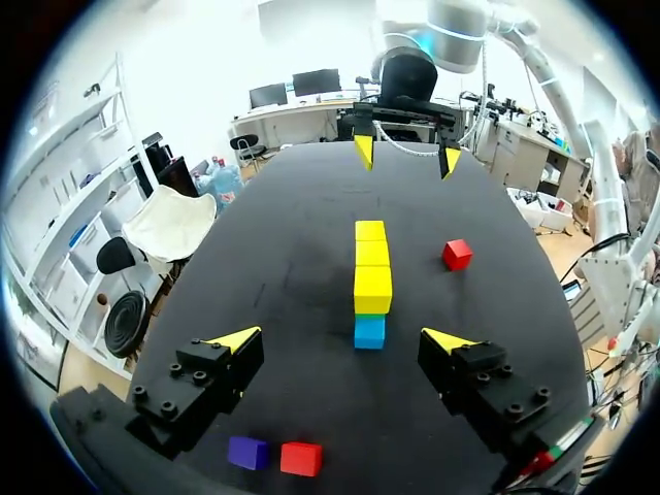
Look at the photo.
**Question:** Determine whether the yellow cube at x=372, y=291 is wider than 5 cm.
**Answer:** no

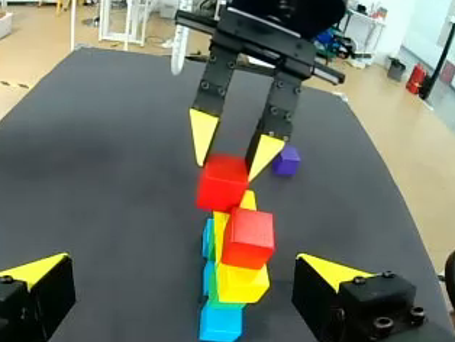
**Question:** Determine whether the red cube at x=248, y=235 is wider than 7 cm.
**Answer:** no

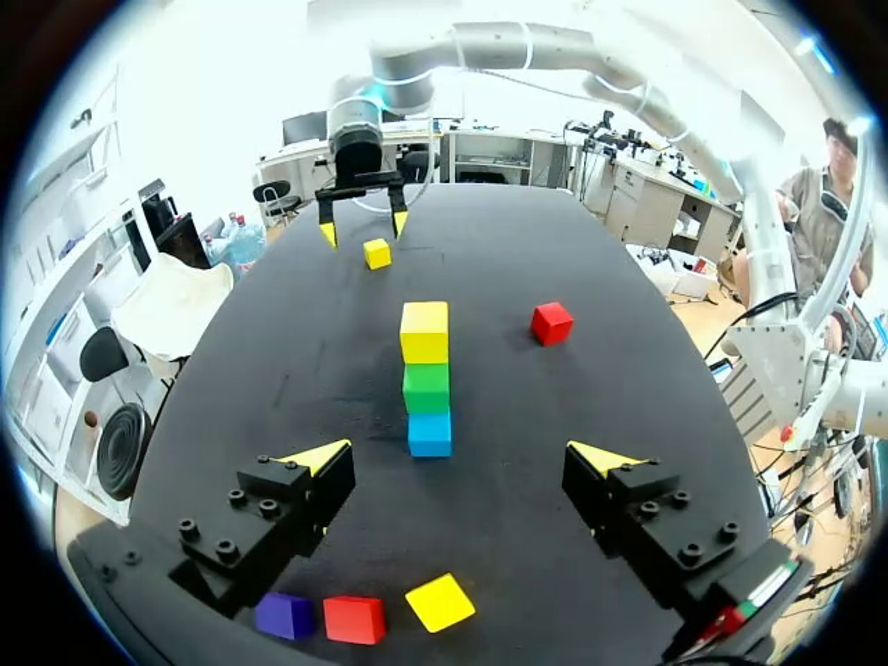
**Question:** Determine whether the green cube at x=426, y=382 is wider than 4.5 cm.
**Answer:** no

